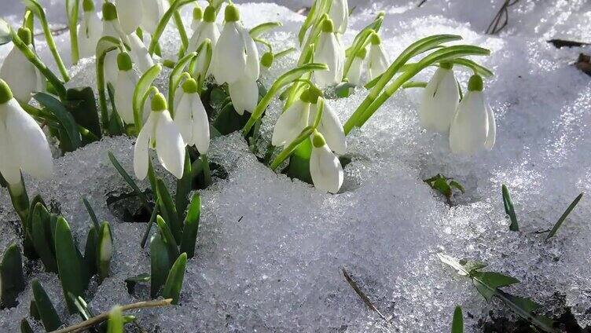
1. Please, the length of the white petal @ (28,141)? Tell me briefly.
0.024 m end to end.
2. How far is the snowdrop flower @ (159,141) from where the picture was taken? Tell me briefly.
Roughly 0.303 m.
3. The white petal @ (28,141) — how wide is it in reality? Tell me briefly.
0.010 m or so.
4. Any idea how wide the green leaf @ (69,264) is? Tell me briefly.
The green leaf @ (69,264): about 0.007 m.
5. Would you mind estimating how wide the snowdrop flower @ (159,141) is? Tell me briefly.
It's about 0.014 m across.
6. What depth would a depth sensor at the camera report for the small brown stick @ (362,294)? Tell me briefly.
0.329 m.
